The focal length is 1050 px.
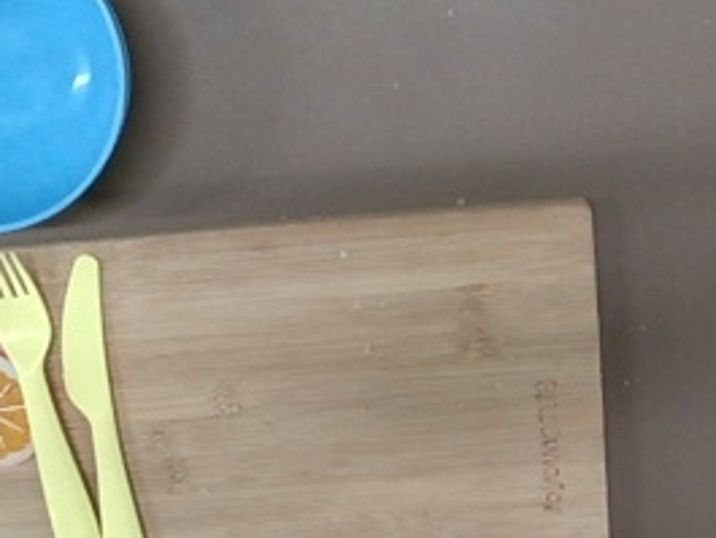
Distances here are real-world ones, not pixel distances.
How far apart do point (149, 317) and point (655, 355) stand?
0.242 metres

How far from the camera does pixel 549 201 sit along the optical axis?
0.480 m

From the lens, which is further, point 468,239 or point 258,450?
point 258,450

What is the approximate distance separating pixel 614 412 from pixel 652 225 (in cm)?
9.4

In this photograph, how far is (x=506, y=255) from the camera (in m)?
0.479

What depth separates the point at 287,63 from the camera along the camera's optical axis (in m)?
0.482

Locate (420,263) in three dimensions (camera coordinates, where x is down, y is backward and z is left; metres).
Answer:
(-0.002, -0.484, -0.030)

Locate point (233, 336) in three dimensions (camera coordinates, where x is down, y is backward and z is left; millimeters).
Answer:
(32, -501, 57)

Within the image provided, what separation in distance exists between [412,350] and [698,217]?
14.8cm

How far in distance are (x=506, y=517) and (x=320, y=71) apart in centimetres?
23.2

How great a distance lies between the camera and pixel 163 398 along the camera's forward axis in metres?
0.512

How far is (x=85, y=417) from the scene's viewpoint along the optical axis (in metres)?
0.517

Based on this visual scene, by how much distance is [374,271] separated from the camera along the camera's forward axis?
1.599ft

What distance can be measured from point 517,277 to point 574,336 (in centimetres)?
3.9

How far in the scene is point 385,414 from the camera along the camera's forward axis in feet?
1.651

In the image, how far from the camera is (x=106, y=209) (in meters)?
0.508

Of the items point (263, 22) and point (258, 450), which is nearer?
point (263, 22)

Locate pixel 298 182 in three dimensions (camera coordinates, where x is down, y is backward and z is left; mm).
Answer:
(-40, -495, 27)

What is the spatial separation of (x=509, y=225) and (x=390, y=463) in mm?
130

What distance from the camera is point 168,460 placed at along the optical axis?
0.519 m
